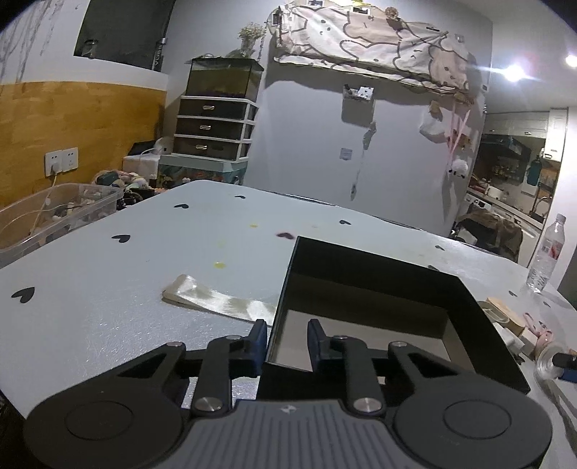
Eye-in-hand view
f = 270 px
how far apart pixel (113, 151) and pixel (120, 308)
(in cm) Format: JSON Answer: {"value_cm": 109.7}
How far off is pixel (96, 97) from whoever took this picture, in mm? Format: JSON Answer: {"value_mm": 713}
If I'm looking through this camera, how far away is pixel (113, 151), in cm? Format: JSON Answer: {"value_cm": 94.2}
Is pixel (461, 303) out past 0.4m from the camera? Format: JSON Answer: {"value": false}
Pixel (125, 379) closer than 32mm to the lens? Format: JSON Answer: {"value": false}
